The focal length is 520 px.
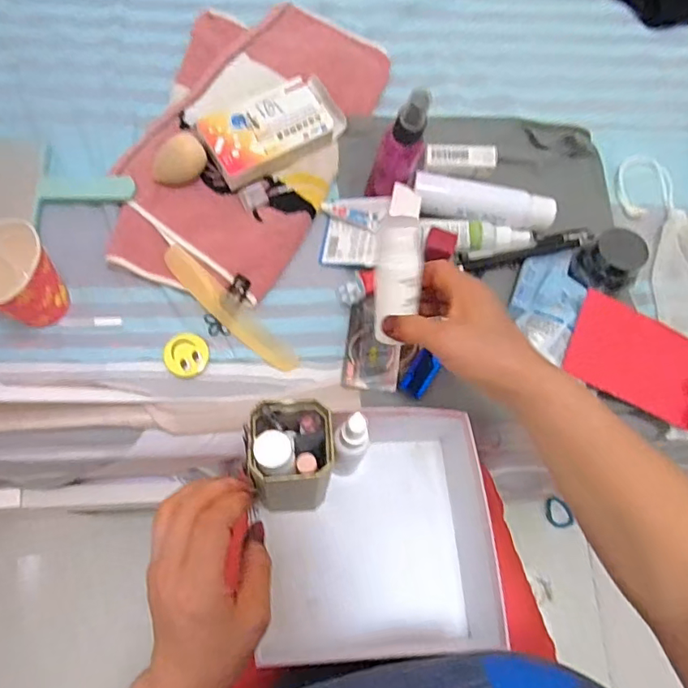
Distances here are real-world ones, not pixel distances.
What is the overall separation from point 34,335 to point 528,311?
483 mm

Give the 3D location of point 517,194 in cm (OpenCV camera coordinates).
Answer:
(17.6, -15.0, 56.5)

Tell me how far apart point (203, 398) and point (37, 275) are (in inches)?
6.96

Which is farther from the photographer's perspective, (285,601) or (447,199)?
(447,199)

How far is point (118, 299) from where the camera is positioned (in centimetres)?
51.3

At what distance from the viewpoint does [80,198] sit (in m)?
0.547

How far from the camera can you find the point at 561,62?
688mm

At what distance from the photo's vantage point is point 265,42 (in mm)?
619

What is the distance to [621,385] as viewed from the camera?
0.543 meters

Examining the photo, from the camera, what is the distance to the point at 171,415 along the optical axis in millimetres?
487

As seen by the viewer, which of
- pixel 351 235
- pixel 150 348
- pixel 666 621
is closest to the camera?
pixel 666 621

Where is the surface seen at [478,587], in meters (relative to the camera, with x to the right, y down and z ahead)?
(0.128, 0.235, 0.485)

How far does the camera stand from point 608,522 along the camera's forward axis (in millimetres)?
341

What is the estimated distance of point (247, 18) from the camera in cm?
63.1

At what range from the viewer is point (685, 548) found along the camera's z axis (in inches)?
12.06

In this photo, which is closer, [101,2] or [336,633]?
[336,633]

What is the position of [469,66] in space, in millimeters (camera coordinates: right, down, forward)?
(145, -321, 662)

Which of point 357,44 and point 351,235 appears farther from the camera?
point 357,44

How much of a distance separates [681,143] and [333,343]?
47.8 cm

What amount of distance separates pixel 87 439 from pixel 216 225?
24.9cm

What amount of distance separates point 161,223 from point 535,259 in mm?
385

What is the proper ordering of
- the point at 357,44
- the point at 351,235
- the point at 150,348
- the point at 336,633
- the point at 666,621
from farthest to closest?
the point at 357,44 → the point at 351,235 → the point at 150,348 → the point at 336,633 → the point at 666,621

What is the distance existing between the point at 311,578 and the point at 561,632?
0.626m
